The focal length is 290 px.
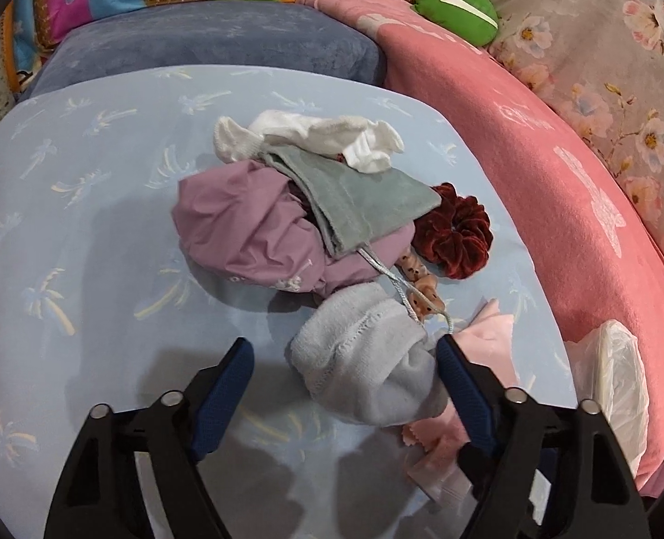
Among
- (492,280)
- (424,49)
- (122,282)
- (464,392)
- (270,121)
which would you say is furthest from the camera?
(424,49)

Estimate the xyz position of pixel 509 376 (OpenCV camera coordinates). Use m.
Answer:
(0.111, 0.069, 0.147)

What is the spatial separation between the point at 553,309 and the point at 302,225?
1.392 ft

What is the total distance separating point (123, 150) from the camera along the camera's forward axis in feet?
0.53

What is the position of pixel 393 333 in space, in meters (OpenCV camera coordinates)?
(0.022, 0.023, 0.098)

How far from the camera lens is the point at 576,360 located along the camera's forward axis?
0.22 metres

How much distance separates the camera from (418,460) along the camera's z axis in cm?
12.5

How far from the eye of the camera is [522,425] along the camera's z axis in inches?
2.23

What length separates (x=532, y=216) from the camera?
0.35 m

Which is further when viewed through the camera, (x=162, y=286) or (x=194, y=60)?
(x=194, y=60)

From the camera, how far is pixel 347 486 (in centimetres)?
11.0

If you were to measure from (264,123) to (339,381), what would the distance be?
150 millimetres

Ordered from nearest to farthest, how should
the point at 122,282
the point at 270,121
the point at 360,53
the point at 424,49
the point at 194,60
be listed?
1. the point at 122,282
2. the point at 270,121
3. the point at 194,60
4. the point at 424,49
5. the point at 360,53

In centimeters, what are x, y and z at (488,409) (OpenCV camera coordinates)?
(4.5, 4.1, 6.7)

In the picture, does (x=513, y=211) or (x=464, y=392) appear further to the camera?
(x=513, y=211)

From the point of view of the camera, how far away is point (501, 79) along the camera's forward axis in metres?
0.50

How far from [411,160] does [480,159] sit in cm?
23.6

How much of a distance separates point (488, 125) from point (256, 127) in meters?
0.38

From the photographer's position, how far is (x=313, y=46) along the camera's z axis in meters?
0.41

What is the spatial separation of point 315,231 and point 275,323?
0.05m

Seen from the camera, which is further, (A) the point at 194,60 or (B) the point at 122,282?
(A) the point at 194,60

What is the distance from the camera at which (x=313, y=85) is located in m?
0.27

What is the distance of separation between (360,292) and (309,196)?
0.05 metres
